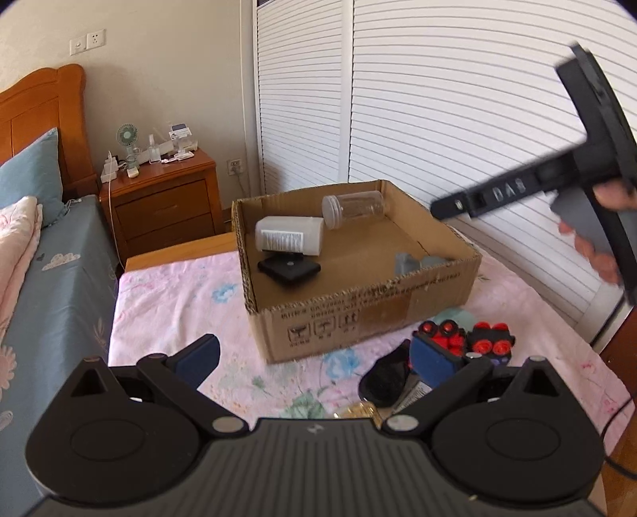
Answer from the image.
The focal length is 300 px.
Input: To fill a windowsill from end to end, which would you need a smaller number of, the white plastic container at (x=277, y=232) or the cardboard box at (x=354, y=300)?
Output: The cardboard box.
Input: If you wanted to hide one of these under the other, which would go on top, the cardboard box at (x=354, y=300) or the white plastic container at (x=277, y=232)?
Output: The cardboard box.
